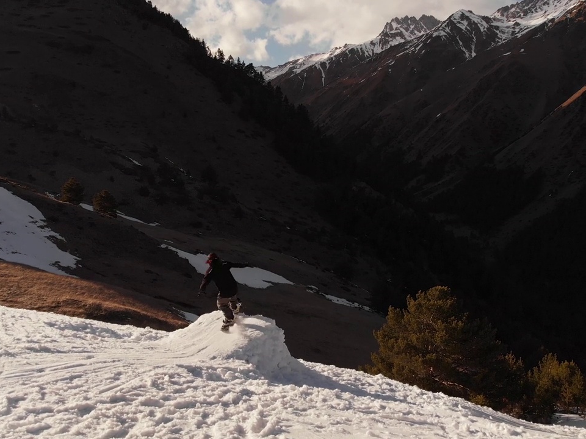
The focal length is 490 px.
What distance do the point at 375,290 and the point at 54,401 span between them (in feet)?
169

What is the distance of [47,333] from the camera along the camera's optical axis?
1309 cm

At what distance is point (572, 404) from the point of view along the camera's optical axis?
27615 mm

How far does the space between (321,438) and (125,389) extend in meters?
3.87

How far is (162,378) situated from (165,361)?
1678 millimetres

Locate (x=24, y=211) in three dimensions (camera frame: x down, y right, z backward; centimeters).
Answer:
(-55, -1969, -3593)

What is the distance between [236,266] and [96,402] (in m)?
5.83

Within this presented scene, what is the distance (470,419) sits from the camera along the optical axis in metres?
10.5

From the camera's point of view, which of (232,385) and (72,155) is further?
(72,155)

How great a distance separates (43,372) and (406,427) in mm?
7356

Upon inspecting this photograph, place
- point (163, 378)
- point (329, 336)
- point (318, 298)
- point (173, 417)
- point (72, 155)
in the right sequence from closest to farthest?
point (173, 417)
point (163, 378)
point (329, 336)
point (318, 298)
point (72, 155)

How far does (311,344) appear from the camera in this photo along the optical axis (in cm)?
3044

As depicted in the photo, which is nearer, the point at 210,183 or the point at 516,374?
the point at 516,374

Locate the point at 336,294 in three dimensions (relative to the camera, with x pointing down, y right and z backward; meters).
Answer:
(8.10, 4.66, -52.40)

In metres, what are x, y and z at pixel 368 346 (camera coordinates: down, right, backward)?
(9.13, 5.41, -34.70)

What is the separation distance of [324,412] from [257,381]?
2023 millimetres

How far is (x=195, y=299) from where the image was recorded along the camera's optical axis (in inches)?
1302

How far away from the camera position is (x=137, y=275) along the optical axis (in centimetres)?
3404

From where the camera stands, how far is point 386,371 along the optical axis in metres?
25.0

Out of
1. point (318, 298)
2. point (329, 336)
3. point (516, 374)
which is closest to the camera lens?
point (516, 374)

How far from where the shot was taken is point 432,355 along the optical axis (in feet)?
75.7

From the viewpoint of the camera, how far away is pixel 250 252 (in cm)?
5436

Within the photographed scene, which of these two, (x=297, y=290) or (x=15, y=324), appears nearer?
(x=15, y=324)
